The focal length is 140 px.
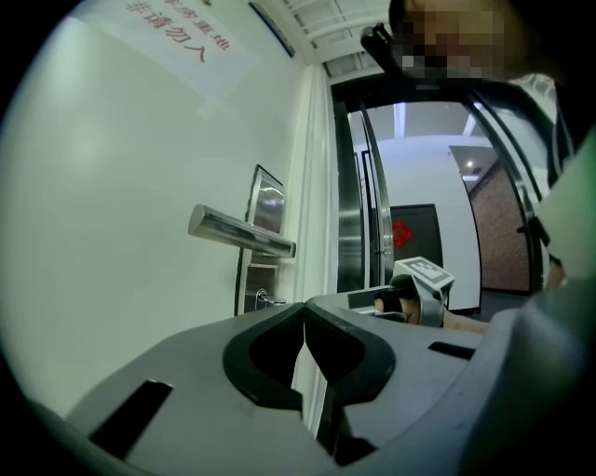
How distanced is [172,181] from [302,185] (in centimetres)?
21.7

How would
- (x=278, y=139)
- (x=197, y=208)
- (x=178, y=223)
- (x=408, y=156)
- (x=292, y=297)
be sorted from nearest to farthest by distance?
(x=197, y=208)
(x=178, y=223)
(x=292, y=297)
(x=278, y=139)
(x=408, y=156)

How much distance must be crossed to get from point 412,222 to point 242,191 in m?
4.149

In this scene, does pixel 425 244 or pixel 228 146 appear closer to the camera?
pixel 228 146

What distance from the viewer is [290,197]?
27.2 cm

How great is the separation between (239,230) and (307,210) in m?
0.195

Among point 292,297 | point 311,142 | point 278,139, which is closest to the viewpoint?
point 292,297

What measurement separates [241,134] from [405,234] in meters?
4.069

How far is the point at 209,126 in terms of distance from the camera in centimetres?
13.0

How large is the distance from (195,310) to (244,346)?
0.113 metres

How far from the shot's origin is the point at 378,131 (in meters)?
3.017

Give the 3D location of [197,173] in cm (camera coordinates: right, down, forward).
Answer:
(-11.2, -7.0, 12.8)

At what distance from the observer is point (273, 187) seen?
23.2 cm

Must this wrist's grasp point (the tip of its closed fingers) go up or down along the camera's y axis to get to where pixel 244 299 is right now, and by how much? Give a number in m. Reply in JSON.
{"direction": "down", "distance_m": 0.028}

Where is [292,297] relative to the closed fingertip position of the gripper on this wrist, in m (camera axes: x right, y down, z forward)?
(-0.019, 0.048, 0.116)

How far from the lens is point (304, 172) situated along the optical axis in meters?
0.284

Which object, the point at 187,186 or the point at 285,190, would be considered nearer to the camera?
the point at 187,186

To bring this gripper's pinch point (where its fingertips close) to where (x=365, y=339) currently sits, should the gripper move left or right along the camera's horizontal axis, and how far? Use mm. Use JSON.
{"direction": "right", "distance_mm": 24}

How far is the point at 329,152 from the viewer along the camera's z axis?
1.229ft

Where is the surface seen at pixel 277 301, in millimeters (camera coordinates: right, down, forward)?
(-36, 105, 214)

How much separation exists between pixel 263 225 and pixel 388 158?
4.175 metres

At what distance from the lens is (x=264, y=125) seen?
0.710 feet

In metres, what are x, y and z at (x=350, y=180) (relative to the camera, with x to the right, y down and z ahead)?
(0.266, -0.292, 0.677)

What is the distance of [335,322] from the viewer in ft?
0.243

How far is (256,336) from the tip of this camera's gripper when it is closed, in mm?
58

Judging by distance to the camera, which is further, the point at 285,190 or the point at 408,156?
the point at 408,156

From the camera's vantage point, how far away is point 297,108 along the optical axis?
0.329m
